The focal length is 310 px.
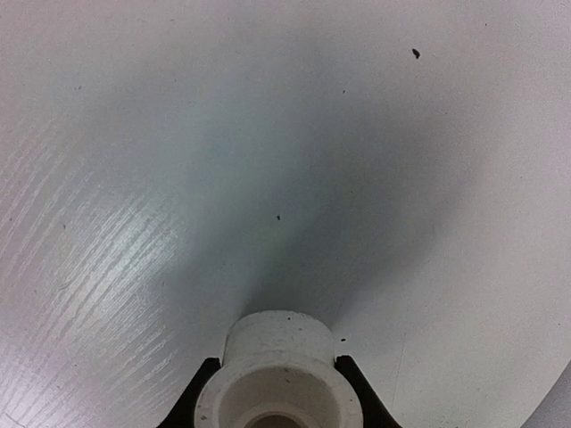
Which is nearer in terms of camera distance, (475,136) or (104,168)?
(104,168)

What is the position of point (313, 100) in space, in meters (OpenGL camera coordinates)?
(0.012, 0.038, -0.097)

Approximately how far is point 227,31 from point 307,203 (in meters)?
0.063

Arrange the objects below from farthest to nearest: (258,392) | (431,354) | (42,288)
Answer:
1. (431,354)
2. (42,288)
3. (258,392)

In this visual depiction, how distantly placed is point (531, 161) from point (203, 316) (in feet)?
0.599

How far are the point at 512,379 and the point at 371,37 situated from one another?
0.254m

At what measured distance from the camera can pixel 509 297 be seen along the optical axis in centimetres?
14.3

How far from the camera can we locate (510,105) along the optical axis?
121mm

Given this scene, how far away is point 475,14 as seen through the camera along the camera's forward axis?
0.108 metres

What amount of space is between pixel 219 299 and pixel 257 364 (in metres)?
0.044

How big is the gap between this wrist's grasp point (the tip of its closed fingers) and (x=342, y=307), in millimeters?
33

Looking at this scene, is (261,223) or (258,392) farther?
(261,223)

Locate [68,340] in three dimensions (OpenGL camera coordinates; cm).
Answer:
(-7.8, -4.7, -9.0)

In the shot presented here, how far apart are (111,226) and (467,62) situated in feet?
0.522

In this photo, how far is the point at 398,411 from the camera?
0.135 meters

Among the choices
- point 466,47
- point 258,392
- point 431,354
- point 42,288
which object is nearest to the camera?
point 258,392

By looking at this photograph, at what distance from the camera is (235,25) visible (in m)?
0.087

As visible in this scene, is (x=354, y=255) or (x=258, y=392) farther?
(x=354, y=255)

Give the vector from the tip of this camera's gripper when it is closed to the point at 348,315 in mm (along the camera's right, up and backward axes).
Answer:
(25, 12, -20)

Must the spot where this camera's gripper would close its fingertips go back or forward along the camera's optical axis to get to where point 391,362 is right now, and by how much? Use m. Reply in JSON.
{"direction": "forward", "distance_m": 0.032}

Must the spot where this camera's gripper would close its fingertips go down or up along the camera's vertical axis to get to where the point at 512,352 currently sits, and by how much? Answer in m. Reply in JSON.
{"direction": "down", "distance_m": 0.046}

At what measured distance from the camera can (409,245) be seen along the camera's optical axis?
0.116 metres

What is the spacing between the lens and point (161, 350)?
3.89 inches

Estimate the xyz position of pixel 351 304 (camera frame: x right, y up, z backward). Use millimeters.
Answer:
(28, -35, -114)

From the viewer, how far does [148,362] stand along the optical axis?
9.8 centimetres

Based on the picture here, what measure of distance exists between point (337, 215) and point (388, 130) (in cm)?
3.7

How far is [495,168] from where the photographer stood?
0.123 metres
